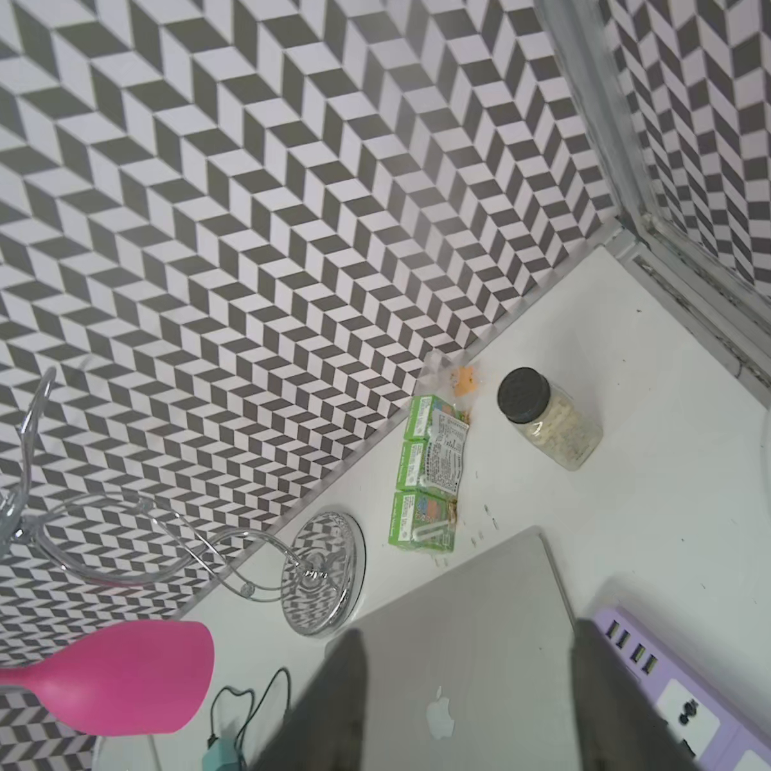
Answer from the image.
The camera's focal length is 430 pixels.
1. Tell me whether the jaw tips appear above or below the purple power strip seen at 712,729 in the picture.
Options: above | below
above
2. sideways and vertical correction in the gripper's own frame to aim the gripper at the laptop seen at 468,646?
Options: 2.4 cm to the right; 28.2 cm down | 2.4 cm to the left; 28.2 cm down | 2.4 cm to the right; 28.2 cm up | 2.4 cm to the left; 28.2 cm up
2.4 cm to the right; 28.2 cm down
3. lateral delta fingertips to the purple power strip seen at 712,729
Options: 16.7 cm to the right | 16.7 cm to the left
16.7 cm to the right
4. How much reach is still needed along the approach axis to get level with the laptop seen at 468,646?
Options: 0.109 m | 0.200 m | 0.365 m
0.200 m
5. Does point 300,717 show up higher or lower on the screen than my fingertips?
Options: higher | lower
lower
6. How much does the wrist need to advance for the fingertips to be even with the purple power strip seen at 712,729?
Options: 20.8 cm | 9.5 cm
9.5 cm
